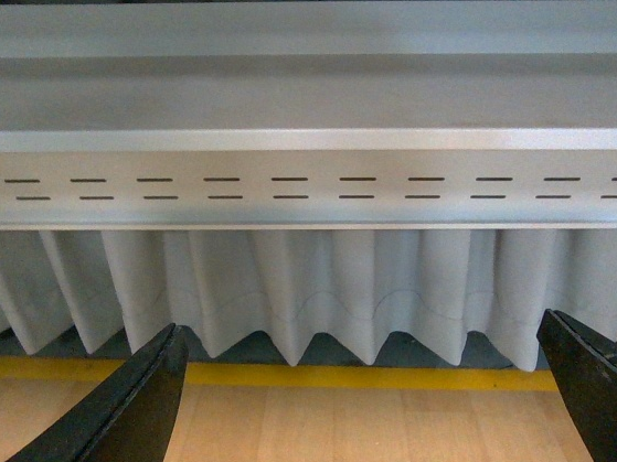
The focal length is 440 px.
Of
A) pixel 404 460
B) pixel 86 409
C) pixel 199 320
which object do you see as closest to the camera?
pixel 86 409

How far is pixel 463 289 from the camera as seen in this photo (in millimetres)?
733

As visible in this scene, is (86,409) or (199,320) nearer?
(86,409)

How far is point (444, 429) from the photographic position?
0.72 metres

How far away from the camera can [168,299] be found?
0.80 meters

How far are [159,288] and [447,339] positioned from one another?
0.52m

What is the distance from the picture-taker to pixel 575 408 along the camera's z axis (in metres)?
0.09

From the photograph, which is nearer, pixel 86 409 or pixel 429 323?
pixel 86 409

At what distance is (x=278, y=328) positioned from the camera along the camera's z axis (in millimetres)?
778

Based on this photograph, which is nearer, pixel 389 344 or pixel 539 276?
pixel 539 276

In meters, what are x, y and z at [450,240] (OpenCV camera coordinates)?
(0.223, 0.016, 0.689)

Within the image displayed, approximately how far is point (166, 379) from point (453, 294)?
708 mm

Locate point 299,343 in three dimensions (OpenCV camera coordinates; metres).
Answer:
(-0.016, 0.204, 0.797)

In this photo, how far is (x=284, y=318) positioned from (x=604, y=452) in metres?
0.69

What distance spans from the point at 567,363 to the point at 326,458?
0.69 metres

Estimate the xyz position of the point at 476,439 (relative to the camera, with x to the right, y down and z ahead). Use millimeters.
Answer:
(272, 338, 709)

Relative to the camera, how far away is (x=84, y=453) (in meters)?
0.06

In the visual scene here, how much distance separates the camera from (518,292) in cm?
72.4

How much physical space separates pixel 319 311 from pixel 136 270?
324mm

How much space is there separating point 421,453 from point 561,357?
700 mm

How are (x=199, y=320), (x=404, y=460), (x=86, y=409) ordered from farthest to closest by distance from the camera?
(x=199, y=320) > (x=404, y=460) > (x=86, y=409)

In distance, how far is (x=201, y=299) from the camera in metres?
0.76

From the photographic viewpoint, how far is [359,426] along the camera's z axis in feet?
2.40
